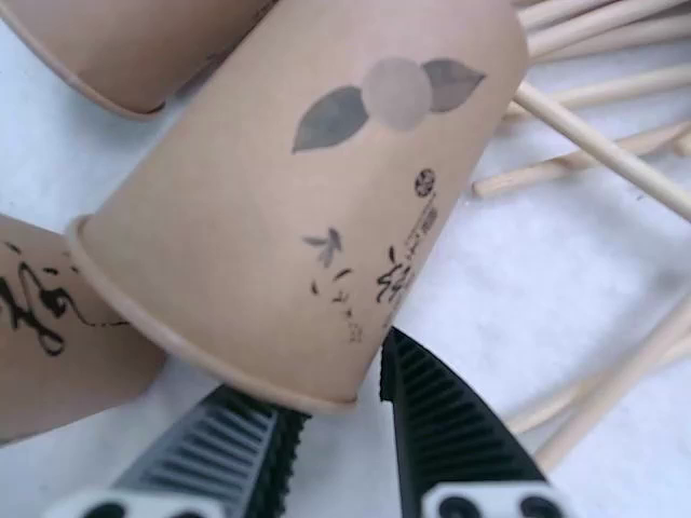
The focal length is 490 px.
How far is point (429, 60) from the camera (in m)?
0.093
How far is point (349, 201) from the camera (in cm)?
9.0
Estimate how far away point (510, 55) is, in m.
0.105
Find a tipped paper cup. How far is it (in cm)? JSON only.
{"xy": [292, 206], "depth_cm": 8.7}
